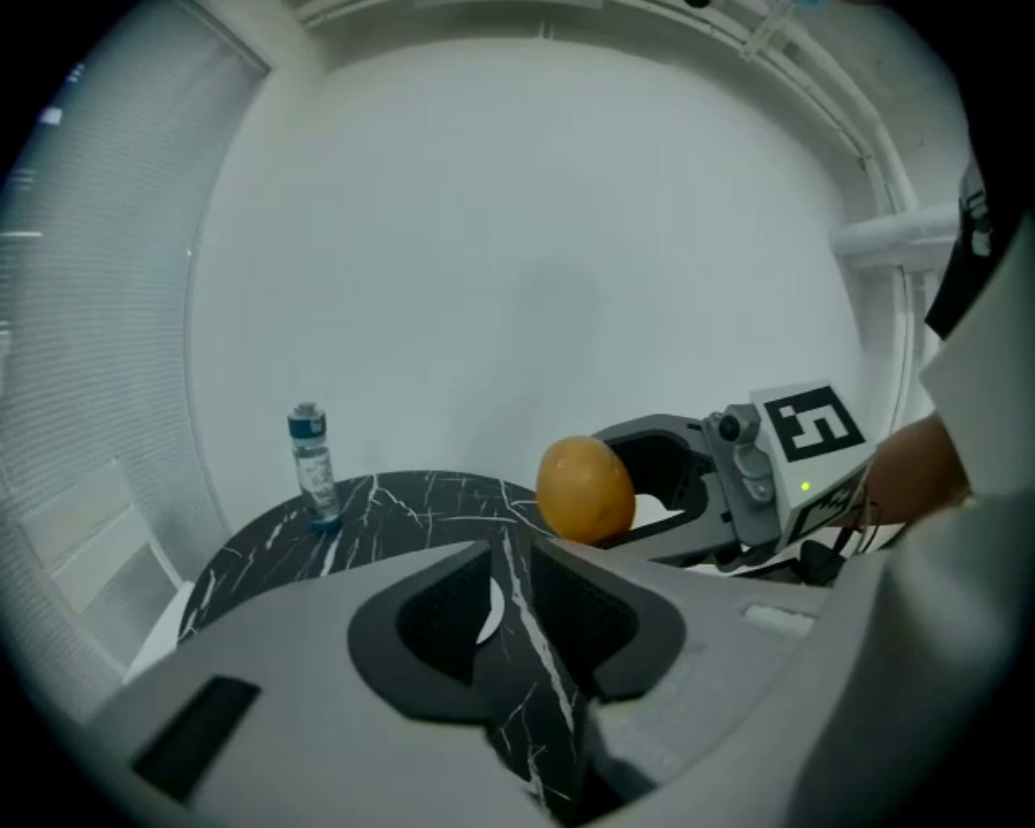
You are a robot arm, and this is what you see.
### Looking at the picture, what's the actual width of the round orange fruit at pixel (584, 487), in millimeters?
60

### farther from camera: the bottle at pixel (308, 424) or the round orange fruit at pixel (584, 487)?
bottle

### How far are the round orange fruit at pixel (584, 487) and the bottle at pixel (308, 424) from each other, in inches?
17.9

